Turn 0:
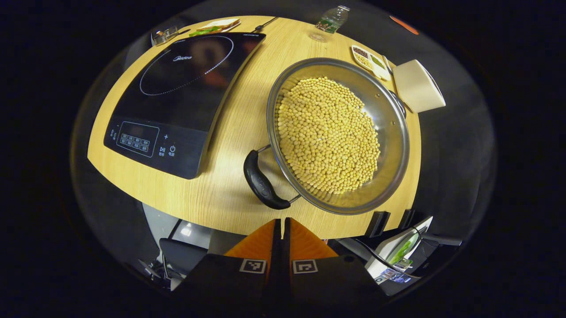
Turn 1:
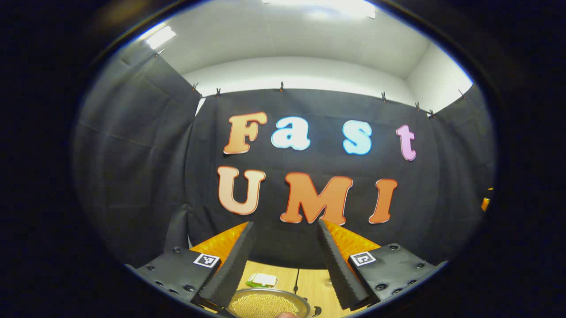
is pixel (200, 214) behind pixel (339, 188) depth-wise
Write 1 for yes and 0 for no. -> 1
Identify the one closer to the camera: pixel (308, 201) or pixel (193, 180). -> Pixel (308, 201)
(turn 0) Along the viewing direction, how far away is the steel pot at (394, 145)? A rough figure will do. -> 21 cm
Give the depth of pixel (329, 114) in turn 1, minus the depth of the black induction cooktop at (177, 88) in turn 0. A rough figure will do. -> 37 cm
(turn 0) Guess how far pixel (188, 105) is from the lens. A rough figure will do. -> 15 cm
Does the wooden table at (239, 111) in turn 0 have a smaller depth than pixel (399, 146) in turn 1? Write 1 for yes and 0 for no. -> 1
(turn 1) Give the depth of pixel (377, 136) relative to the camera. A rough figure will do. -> 47 cm
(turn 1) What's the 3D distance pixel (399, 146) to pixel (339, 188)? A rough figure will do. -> 35 cm
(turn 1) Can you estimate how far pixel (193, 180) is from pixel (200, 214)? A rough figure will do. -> 20 cm
